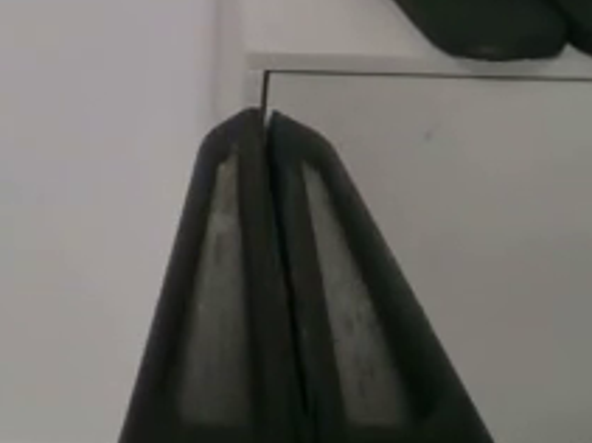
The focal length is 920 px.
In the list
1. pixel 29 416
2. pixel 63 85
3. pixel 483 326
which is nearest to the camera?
pixel 483 326

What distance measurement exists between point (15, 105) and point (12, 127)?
18 mm

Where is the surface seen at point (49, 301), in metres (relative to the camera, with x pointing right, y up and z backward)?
(-0.195, -0.063, -0.699)

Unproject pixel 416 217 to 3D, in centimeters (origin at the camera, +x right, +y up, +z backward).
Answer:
(5.0, 0.2, -39.3)

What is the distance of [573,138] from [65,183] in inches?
14.75

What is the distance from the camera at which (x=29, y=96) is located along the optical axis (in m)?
0.588

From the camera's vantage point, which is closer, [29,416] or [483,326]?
[483,326]

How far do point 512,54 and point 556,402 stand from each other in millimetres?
220

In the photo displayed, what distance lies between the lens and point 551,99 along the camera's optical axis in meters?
0.363

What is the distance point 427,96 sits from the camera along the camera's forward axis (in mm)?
354

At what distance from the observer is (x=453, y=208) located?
0.392 m

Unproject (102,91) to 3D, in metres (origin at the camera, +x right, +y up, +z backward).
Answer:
(-0.130, 0.087, -0.593)

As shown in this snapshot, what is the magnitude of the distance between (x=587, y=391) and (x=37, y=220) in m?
0.385

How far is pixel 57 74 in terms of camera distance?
1.904 feet

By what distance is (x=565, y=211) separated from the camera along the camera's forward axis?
0.402 m

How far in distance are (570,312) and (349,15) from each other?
186 millimetres

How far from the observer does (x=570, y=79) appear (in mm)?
360

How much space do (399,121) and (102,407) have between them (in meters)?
0.514

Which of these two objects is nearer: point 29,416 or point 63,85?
point 63,85

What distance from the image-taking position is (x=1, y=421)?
0.783m

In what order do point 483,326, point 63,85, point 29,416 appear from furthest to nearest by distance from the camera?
point 29,416 > point 63,85 > point 483,326

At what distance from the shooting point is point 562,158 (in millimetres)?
383
